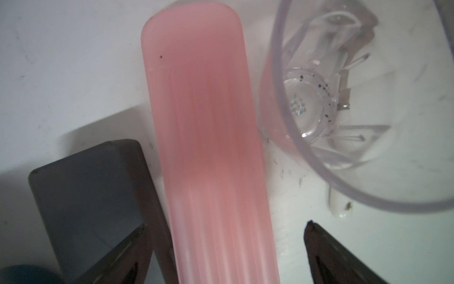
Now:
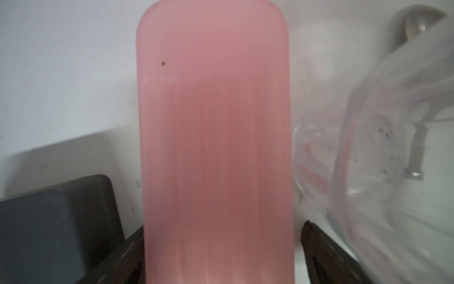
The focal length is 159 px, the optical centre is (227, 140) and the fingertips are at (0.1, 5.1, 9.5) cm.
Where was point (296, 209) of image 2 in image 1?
[263, 147]
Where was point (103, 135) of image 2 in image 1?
[130, 111]
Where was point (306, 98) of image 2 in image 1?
[262, 71]
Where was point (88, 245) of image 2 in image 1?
[133, 181]
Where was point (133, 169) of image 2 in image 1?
[153, 134]
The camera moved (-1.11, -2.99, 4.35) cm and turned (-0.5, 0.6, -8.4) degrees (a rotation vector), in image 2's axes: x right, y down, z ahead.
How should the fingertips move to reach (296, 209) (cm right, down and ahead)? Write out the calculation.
In image 1: (263, 147)
Lens distortion: small
Corrected for the turn = (263, 147) rotated by (0.5, -0.6, 8.4) degrees = (260, 151)
Disparity in y = 151 - 209 = -58 px
Pixels from centre = 151 - 140 = 11 px
Depth = (focal length * move down - pixels from centre * move ahead) / disparity = (159 * (-2.99) - 11 * 4.35) / (-58) = (-475.41 - 47.85) / (-58) = -523.26 / (-58) = 9.0 cm
Right of the camera: about 3.9 cm
Down from the camera: about 3.6 cm
From the fingertips = (right, down, depth) - fingertips = (3.9, 3.6, 9.0) - (0.1, 5.1, 9.5) = (3.8, -1.5, -0.5) cm
Between the fingers? maybe
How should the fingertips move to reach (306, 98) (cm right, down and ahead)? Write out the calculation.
In image 1: (262, 71)
Lens distortion: small
Corrected for the turn = (262, 71) rotated by (0.5, -0.6, 8.4) degrees = (270, 75)
Disparity in x = 270 - 306 = -36 px
Pixels from centre = 270 - 227 = 43 px
Depth = (focal length * move right - pixels from centre * move ahead) / disparity = (159 * (-1.11) - 43 * 4.35) / (-36) = (-176.49 - 187.05) / (-36) = -363.54 / (-36) = 10.1 cm
Right of the camera: about 5.1 cm
Down from the camera: about -2.5 cm
From the fingertips = (right, down, depth) - fingertips = (5.1, -2.5, 10.1) - (0.1, 5.1, 9.5) = (5.0, -7.6, 0.6) cm
Between the fingers? no
